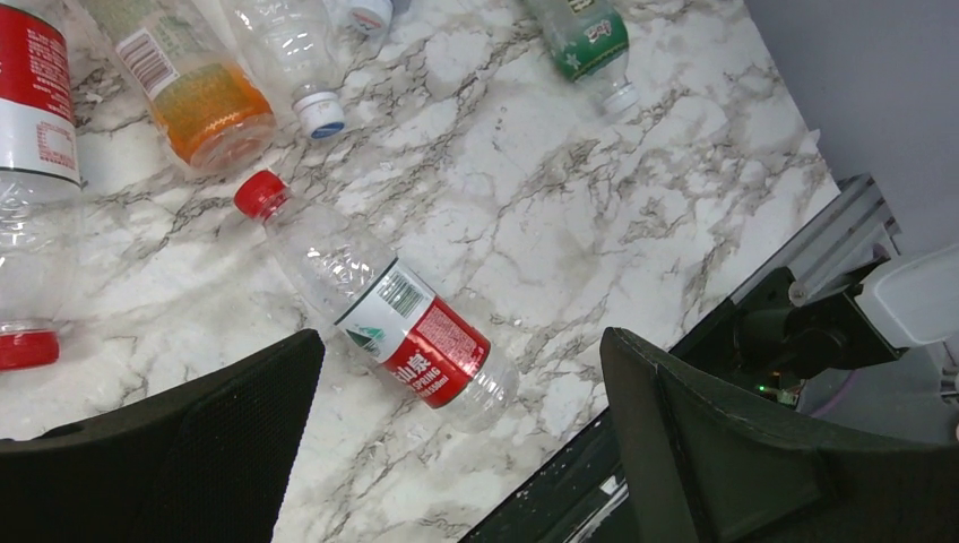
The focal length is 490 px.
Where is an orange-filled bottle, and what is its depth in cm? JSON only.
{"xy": [204, 96], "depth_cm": 28.3}
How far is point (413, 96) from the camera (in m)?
0.403
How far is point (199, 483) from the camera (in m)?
0.083
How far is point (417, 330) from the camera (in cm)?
31.7
